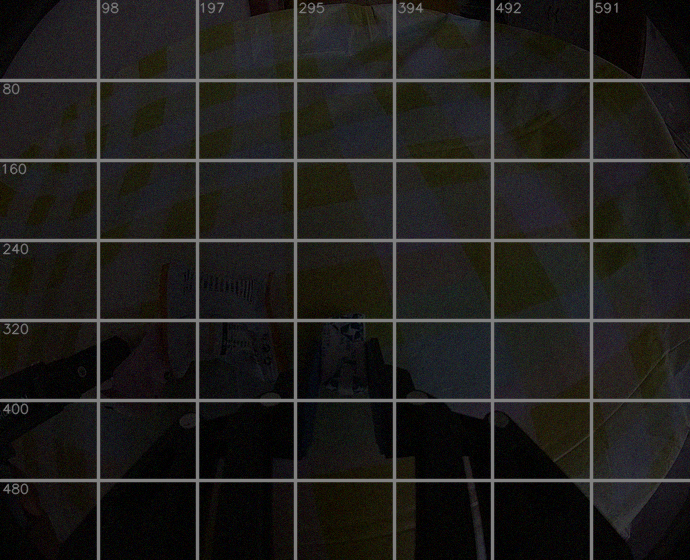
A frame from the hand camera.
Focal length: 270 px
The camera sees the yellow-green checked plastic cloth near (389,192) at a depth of 0.19 m.
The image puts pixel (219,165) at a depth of 0.24 m.
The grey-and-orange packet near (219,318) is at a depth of 0.11 m.
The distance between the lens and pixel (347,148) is 0.23 m.
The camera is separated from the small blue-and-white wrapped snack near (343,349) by 0.12 m.
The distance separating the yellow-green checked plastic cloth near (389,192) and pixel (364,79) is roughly 0.19 m.
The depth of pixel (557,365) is 0.11 m.
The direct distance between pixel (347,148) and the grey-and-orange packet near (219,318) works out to 0.19 m.
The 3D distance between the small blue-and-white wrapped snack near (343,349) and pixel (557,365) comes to 0.13 m.
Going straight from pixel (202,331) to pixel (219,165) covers 0.20 m.
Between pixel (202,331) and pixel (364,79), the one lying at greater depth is pixel (364,79).
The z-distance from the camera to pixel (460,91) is 0.23 m.
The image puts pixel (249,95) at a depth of 0.27 m.
